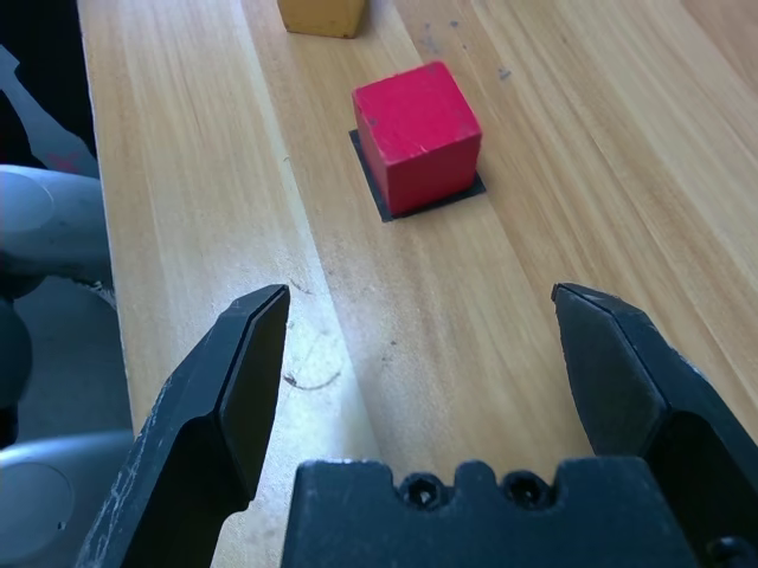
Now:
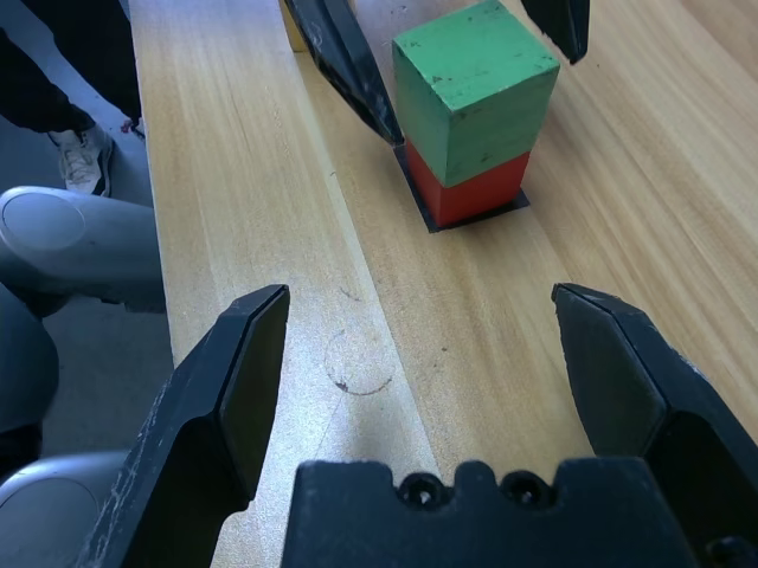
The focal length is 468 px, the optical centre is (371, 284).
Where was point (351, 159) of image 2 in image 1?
[305, 143]
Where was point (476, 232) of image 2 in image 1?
[430, 221]
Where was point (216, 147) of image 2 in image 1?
[166, 131]
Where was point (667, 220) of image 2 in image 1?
[624, 208]
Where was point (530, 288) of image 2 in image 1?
[481, 279]
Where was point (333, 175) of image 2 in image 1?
[286, 161]
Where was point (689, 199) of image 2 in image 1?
[649, 185]
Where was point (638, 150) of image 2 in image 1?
[601, 133]
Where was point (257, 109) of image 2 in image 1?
[209, 89]
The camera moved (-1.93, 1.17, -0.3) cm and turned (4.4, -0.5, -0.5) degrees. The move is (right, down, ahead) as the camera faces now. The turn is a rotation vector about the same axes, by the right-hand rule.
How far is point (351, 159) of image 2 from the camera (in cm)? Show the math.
Same point in image 1: (305, 143)
Lens distortion: small
With the camera's turn undone = (305, 143) rotated by (-4.4, 0.5, 0.5) degrees = (311, 181)
Parallax in x = 311 - 351 = -40 px
Pixels from centre = 311 - 371 = -60 px
Depth = (focal length * move right - pixels from centre * move ahead) / parallax = (468 * (-1.93) - (-60) * (-0.3)) / (-40) = (-903.24 - 18) / (-40) = -921.24 / (-40) = 23.0 cm
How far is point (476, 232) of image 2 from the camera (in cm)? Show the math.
Same point in image 1: (430, 221)
Lens distortion: small
With the camera's turn undone = (430, 221) rotated by (-4.4, 0.5, 0.5) degrees = (434, 258)
Parallax in x = 434 - 476 = -42 px
Pixels from centre = 434 - 371 = 63 px
Depth = (focal length * move right - pixels from centre * move ahead) / parallax = (468 * (-1.93) - 63 * (-0.3)) / (-42) = (-903.24 - (-18.9)) / (-42) = -884.34 / (-42) = 21.1 cm
